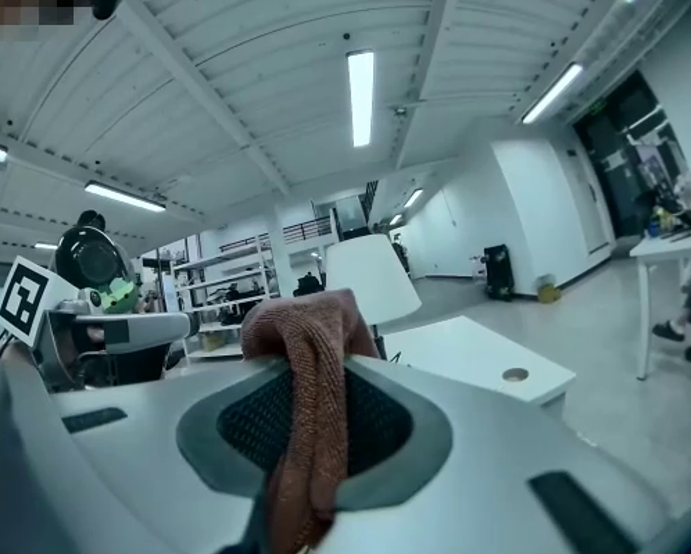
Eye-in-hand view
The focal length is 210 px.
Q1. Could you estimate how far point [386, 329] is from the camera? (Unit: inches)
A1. Maybe 132.7 inches.

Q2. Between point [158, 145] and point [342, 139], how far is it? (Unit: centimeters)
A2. Around 239.6 centimeters, point to point.

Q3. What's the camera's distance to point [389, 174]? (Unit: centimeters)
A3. 352.5 centimeters or so.

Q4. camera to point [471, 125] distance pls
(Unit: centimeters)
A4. About 268.7 centimeters.

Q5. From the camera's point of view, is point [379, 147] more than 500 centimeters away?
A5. no

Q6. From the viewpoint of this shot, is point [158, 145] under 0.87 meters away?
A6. no

